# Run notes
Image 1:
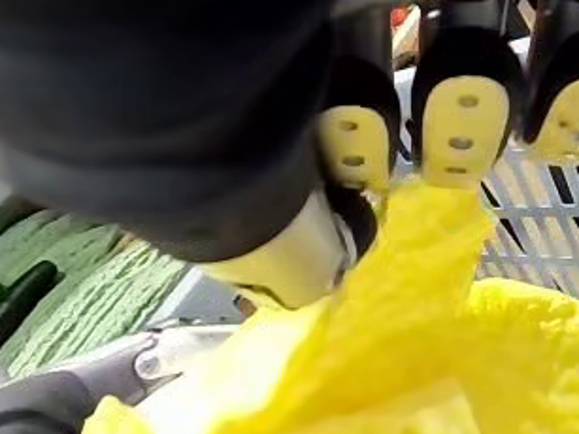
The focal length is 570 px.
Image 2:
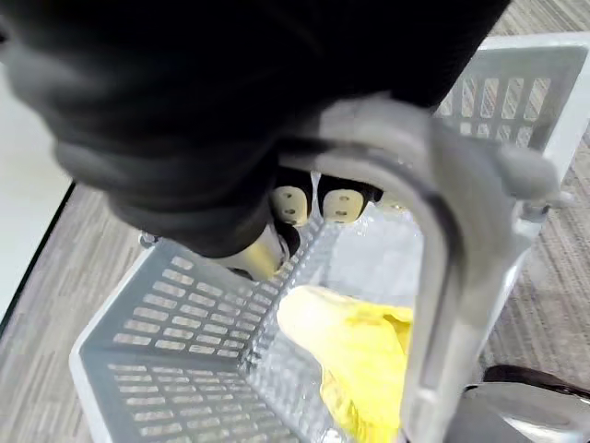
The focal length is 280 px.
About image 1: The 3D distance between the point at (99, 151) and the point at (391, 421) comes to 110 mm.
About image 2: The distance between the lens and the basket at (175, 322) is 308 mm.
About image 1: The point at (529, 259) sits 339 mm from the camera.
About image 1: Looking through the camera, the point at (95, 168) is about 68 mm away.
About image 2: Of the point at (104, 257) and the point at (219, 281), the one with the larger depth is the point at (104, 257).
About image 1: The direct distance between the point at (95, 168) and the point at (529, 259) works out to 322 mm.
